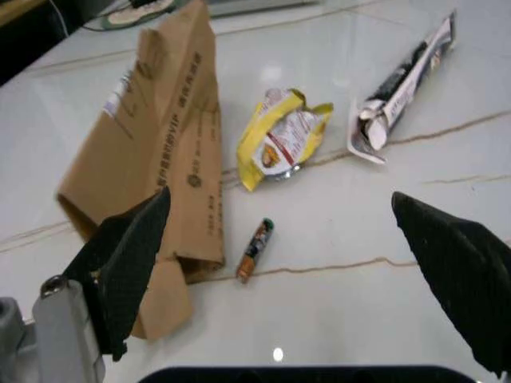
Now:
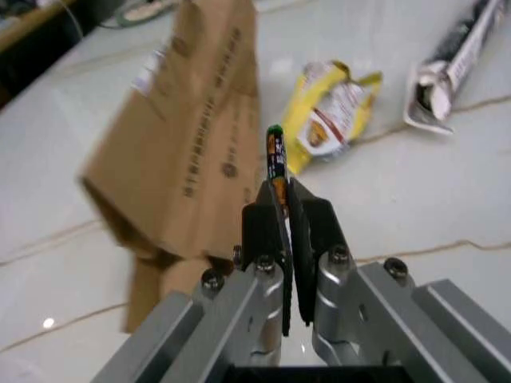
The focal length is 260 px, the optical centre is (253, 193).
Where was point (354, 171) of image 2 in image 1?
[301, 191]
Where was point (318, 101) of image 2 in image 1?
[272, 126]
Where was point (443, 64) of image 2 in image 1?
[381, 102]
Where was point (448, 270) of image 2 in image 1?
[365, 282]
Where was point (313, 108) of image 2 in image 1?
[267, 132]
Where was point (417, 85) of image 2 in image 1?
[358, 119]
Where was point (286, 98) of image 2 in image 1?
[251, 118]
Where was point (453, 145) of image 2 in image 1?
[386, 173]
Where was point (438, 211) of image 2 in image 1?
[365, 231]
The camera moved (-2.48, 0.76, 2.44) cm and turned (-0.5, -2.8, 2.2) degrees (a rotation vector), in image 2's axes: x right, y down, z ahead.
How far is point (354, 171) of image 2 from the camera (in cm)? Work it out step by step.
Match in image 1: (301, 191)
Lens distortion: small
Corrected for the turn = (301, 191) rotated by (0.5, 2.8, -2.2) degrees = (314, 187)
Parallax in x = 314 - 354 = -40 px
Pixels from centre = 314 - 253 = 61 px
Depth = (focal length × move right - pixels from centre × move ahead) / parallax = (260 × (-2.48) - 61 × 2.44) / (-40) = (-644.8 - 148.84) / (-40) = -793.64 / (-40) = 19.8 cm
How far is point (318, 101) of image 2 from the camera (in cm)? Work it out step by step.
Match in image 1: (272, 126)
Lens distortion: small, but non-square pixels can throw off triangulation
Depth ≈ 20.6 cm
